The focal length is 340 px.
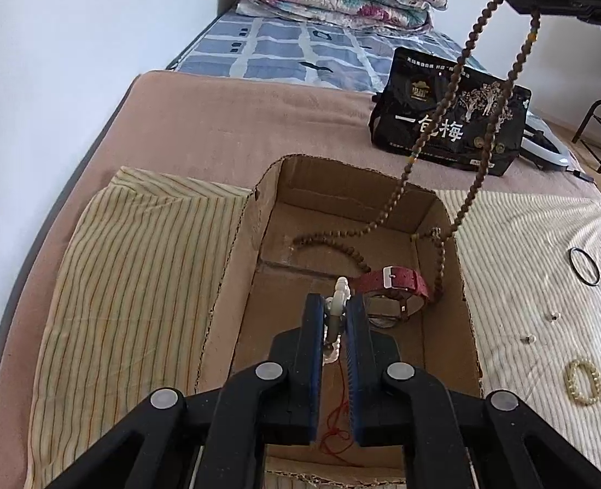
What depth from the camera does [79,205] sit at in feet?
1.008

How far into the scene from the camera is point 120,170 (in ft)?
1.116

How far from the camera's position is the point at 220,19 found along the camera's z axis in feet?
2.897

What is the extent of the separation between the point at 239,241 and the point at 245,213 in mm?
24

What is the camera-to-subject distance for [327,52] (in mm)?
736

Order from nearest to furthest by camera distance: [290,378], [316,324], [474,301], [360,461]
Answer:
[290,378] < [316,324] < [360,461] < [474,301]

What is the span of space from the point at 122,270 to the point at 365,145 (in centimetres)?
35.6

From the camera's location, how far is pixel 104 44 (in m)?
0.339

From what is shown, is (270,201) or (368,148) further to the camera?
(368,148)

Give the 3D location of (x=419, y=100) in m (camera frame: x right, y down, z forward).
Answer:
(0.161, -0.196, 0.411)

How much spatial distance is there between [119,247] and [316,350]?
0.857ft

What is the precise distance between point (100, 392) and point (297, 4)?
3.727ft

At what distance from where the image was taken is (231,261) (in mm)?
226

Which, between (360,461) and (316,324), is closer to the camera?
(316,324)

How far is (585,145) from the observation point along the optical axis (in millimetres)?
1475

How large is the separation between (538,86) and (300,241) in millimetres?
2081

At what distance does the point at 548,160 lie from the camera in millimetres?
501

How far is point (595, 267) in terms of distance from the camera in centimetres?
36.4

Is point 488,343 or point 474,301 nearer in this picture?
point 488,343

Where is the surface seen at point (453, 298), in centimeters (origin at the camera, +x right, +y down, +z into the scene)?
(12.1, 4.5, 24.8)

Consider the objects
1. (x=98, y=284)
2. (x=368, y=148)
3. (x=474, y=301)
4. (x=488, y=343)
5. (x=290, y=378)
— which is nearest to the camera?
(x=290, y=378)

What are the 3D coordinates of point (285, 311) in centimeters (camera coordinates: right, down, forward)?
(-1.3, 5.4, 27.2)

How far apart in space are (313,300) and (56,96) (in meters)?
0.364
